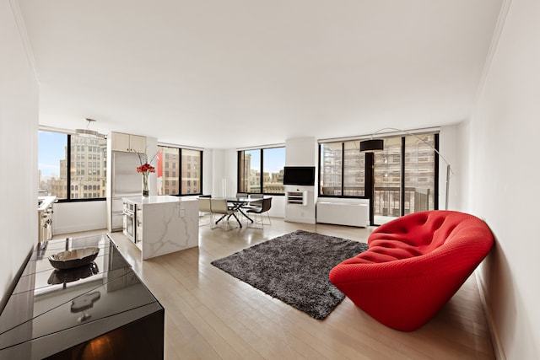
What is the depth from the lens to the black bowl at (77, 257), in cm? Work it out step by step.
Opposite edges: (48, 260), (99, 252)
Real span across the view: about 36.6 cm
Span in pixels = sqrt((99 - 48)^2 + (260 - 252)^2) = 52 px
Focal length: about 220 px
Depth = focal length * real span / span in pixels = 220 * 36.6 / 52 = 154.8 cm
